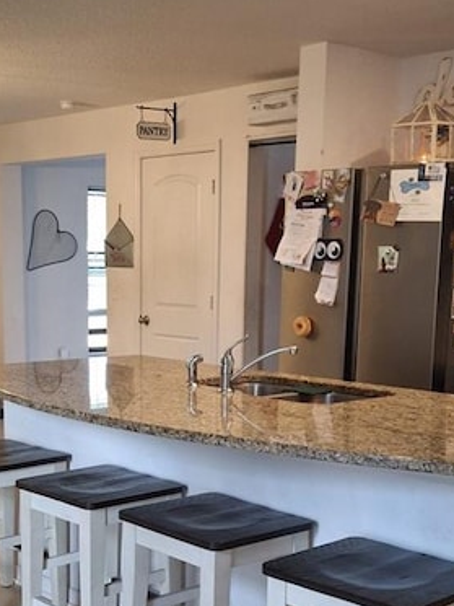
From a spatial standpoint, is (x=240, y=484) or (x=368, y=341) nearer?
(x=240, y=484)

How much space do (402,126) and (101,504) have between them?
2.78 meters

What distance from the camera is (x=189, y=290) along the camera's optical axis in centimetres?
640

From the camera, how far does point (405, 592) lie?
2.07m

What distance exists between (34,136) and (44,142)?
0.15 metres

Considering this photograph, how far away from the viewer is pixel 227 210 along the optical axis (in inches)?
241

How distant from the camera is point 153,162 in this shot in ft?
22.0

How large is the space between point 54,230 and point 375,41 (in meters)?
4.29

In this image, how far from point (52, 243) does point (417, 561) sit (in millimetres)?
6598

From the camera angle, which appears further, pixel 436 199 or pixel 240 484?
pixel 436 199

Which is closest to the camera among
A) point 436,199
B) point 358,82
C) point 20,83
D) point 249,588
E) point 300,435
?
point 300,435

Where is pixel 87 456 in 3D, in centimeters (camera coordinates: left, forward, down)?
(53, 348, 58)

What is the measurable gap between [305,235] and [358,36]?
39.0 inches

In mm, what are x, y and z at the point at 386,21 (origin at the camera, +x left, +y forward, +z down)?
(-725, 4474, -1270)

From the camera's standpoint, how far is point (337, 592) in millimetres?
2074

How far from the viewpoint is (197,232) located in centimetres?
634

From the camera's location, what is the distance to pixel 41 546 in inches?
122

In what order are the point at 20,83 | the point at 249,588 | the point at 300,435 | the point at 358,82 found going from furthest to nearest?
the point at 20,83 > the point at 358,82 > the point at 249,588 > the point at 300,435

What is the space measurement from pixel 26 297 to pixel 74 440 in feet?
16.2

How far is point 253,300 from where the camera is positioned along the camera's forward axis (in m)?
6.06

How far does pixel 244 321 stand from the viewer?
19.8 feet

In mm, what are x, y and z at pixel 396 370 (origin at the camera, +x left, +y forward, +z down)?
(-798, 4451, 325)

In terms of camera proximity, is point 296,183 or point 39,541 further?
point 296,183
